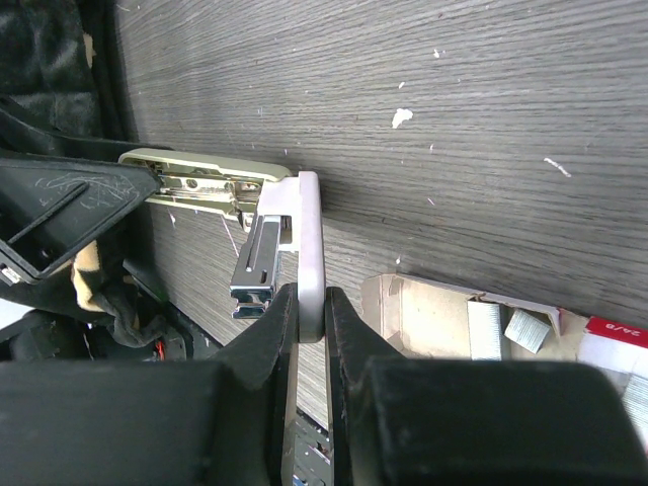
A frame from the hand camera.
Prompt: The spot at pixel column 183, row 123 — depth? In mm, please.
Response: around 323 mm

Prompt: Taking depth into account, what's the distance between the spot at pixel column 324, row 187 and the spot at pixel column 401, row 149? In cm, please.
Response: around 5.3 cm

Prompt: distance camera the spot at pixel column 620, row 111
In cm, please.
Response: around 11.1 cm

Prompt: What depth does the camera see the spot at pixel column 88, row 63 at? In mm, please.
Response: around 379 mm

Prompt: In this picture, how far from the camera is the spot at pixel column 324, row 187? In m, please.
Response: around 0.211 m

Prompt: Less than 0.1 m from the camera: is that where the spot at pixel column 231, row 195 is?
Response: no

